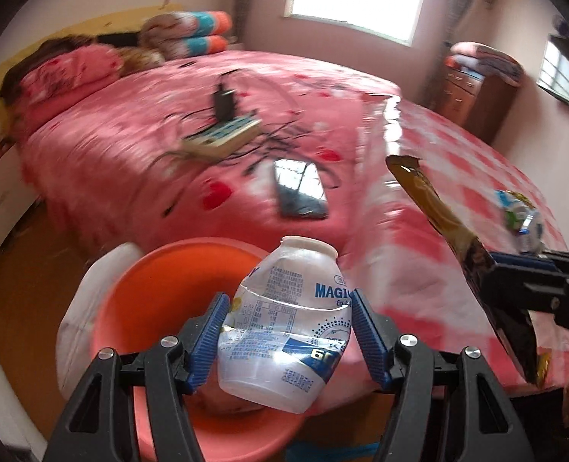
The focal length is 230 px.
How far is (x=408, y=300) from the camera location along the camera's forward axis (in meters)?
0.143

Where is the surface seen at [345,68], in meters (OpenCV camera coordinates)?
(0.435, -1.178, 1.350)

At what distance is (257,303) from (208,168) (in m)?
0.305

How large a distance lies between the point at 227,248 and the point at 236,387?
16.6cm

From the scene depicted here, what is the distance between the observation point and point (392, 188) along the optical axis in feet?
0.728

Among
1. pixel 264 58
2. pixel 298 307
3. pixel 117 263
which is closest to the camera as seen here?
pixel 298 307

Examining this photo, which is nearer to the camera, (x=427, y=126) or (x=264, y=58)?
(x=427, y=126)

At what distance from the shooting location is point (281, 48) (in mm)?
2150

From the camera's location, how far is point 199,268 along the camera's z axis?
0.242m

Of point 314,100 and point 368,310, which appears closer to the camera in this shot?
point 368,310

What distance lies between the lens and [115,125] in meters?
0.486

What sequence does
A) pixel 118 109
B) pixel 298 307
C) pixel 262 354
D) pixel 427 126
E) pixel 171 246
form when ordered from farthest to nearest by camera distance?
pixel 118 109
pixel 427 126
pixel 171 246
pixel 298 307
pixel 262 354

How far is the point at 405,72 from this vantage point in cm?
186.6

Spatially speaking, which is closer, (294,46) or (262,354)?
(262,354)

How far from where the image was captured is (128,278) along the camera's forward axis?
7.38 inches

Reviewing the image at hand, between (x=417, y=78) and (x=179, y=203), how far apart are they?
276.4 centimetres

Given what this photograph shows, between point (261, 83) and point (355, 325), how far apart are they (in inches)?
34.11

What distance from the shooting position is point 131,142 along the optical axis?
0.411 meters

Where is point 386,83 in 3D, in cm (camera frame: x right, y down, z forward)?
(66.1, -96.9, 119.6)

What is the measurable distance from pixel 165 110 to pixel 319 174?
0.509m

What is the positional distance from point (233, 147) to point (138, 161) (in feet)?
0.615

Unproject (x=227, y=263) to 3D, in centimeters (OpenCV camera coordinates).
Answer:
(-6.1, 3.5, 24.3)

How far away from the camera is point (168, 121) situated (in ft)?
1.620
